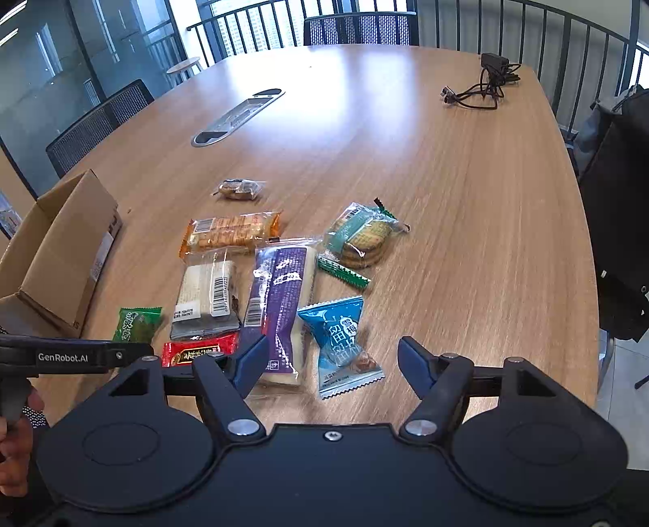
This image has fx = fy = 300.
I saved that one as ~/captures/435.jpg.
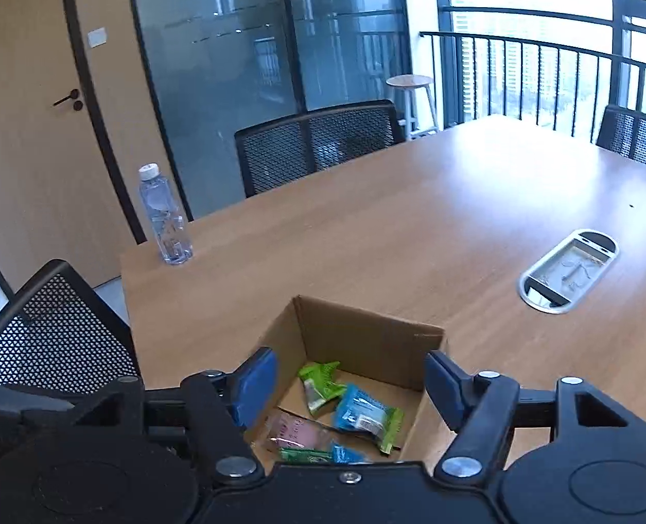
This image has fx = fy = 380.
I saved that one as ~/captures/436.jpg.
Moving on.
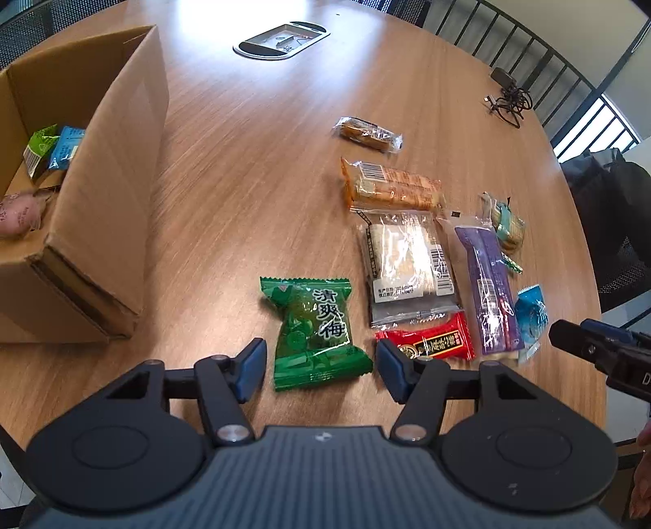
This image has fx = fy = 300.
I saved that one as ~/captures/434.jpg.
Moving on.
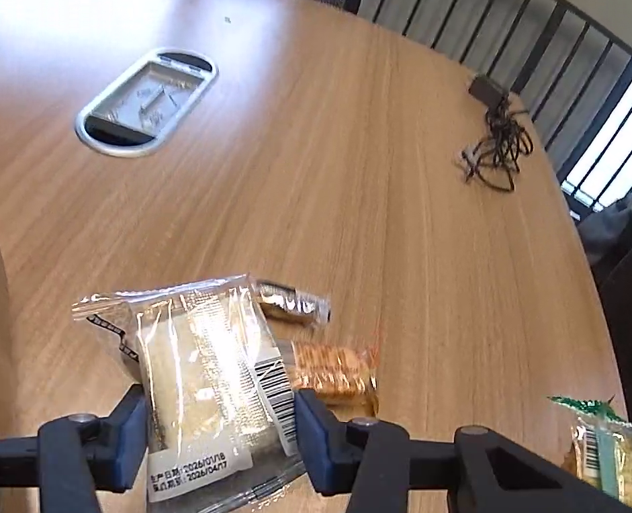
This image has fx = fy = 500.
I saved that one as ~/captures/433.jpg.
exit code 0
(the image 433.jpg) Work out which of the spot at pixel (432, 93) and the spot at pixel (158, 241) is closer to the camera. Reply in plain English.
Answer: Going with the spot at pixel (158, 241).
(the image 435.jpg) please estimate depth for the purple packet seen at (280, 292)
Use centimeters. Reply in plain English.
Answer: 22.4 cm or so.
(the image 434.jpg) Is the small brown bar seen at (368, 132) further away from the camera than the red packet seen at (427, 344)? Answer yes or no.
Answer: yes
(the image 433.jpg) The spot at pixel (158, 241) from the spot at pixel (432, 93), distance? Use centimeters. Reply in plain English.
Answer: The distance is about 60.1 cm.
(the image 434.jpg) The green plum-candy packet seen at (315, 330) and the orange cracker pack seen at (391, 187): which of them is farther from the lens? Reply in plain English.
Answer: I'd go with the orange cracker pack.
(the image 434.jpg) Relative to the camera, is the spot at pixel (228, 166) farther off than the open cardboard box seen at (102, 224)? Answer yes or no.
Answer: yes
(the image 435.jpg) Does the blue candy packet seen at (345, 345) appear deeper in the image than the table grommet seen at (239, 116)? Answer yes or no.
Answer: no
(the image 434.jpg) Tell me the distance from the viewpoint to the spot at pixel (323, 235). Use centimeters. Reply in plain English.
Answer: Around 21.9 cm.
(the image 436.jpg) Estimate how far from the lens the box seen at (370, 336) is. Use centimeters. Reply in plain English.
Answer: Somewhere near 36.2 cm.
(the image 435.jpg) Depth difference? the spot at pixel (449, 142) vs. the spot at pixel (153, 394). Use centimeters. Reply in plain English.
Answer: That's about 30.8 cm.
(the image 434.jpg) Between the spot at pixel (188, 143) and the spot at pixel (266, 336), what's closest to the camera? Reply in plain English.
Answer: The spot at pixel (266, 336) is closer to the camera.
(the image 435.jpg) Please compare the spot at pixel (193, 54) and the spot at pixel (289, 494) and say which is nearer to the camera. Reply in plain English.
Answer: The spot at pixel (289, 494) is nearer.
